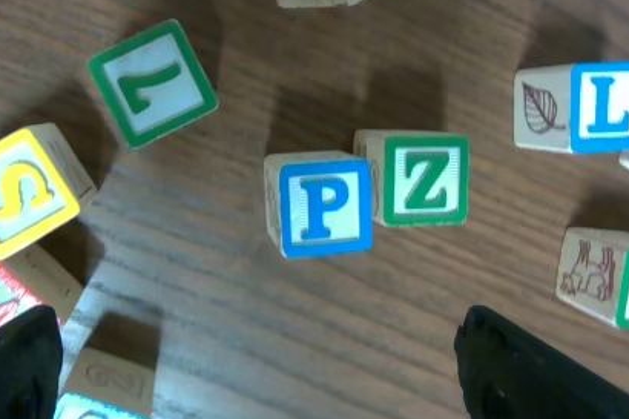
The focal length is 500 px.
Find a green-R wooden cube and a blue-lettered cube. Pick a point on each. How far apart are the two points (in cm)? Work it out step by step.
Green-R wooden cube: at (148, 72), depth: about 14.6 cm
Blue-lettered cube: at (580, 100), depth: about 16.7 cm
Difference across the image: about 14.2 cm
Depth difference = 16.7 - 14.6 = 2.1 cm
Total distance = sqrt(difference across the image^2 + depth difference^2) = sqrt(14.2^2 + 2.1^2) = 14.4 cm
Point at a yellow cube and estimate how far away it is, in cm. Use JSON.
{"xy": [22, 189], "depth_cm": 14.5}
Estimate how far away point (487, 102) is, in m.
0.20
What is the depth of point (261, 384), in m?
0.19
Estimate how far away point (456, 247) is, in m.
0.20
